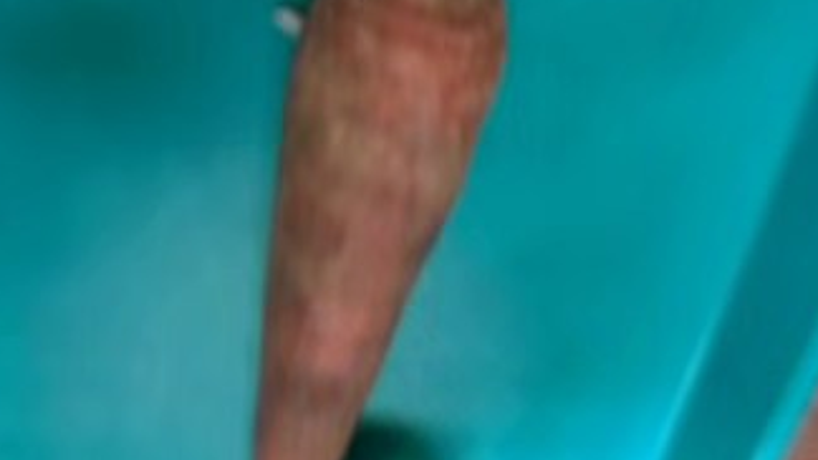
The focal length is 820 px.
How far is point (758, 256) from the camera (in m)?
0.15
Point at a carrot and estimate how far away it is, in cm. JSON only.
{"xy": [402, 49], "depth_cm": 9.5}
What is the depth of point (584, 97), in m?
0.13
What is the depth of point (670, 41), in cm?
12.6
